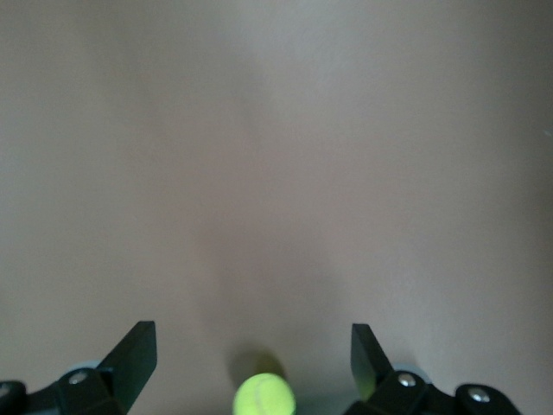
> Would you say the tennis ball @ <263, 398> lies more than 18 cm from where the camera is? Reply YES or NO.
YES
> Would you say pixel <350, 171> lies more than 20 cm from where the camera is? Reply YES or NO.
YES
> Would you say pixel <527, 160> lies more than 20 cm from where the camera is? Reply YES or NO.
YES
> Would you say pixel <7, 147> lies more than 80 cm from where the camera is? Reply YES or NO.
NO
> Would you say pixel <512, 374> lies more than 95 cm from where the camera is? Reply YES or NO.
NO
